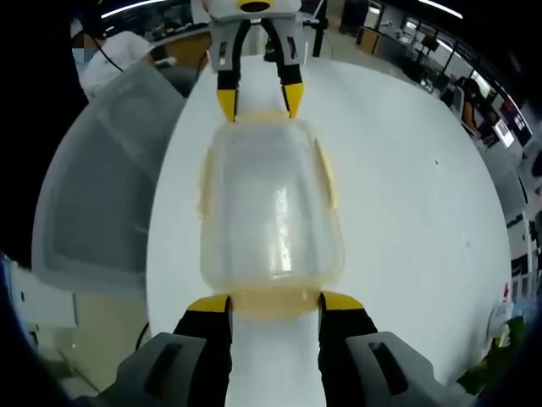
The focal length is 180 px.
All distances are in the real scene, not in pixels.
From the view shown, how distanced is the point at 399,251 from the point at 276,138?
24.9cm

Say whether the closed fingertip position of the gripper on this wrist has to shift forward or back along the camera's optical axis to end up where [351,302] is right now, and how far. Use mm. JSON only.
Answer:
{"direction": "back", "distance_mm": 40}

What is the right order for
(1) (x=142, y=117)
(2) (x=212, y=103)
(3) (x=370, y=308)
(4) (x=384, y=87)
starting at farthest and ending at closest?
(4) (x=384, y=87) → (2) (x=212, y=103) → (1) (x=142, y=117) → (3) (x=370, y=308)

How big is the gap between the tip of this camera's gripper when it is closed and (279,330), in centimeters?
10.1

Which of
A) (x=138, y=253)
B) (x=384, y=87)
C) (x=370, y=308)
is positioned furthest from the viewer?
(x=384, y=87)

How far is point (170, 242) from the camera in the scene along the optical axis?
0.697 ft

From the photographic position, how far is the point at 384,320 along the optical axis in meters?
0.177

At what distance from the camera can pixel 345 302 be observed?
89 mm

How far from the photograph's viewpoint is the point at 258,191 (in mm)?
208

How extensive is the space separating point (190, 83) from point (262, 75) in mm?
595

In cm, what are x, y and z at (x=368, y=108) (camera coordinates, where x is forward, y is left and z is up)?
(34.3, -23.1, 24.4)

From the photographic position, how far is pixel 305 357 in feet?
0.533

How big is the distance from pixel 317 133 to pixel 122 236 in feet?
1.176

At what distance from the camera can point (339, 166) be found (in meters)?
0.265

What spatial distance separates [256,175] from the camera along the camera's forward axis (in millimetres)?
217

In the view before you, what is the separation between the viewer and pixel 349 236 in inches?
8.78

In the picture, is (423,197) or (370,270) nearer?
(370,270)

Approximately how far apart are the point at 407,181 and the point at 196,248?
366 millimetres

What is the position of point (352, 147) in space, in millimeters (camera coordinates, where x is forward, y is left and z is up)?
(284, -140, 109)

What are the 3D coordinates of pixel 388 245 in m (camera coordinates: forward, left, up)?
(0.219, -0.166, -0.053)

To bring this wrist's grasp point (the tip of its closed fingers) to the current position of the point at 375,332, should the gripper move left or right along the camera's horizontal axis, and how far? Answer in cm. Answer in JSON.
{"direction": "right", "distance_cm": 3.4}

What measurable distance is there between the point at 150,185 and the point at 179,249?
0.144 meters

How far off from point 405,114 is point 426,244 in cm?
37.9

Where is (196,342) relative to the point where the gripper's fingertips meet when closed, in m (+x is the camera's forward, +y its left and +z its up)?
(-0.075, 0.043, 0.001)

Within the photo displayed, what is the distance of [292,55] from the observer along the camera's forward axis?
0.436ft

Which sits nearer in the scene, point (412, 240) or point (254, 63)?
point (412, 240)
